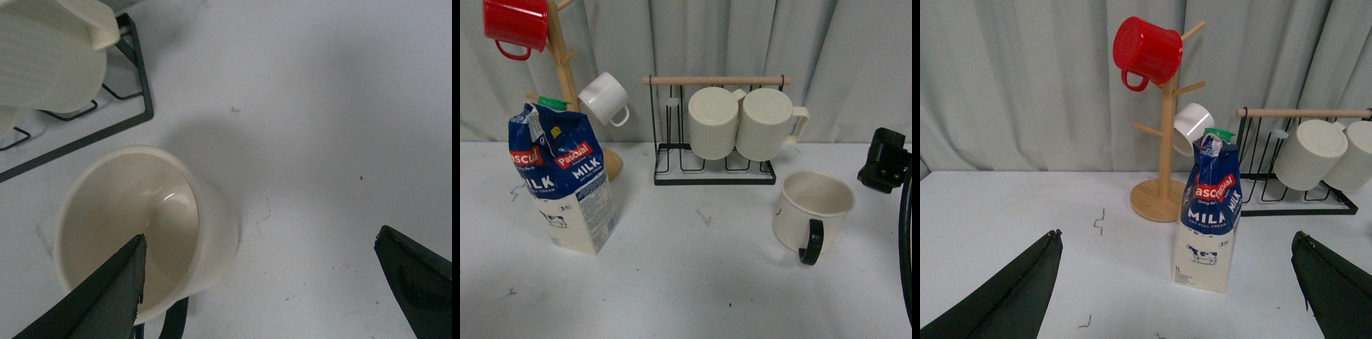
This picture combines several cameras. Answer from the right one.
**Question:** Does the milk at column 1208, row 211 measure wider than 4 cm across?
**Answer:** yep

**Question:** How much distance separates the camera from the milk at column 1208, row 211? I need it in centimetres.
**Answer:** about 29.9 cm

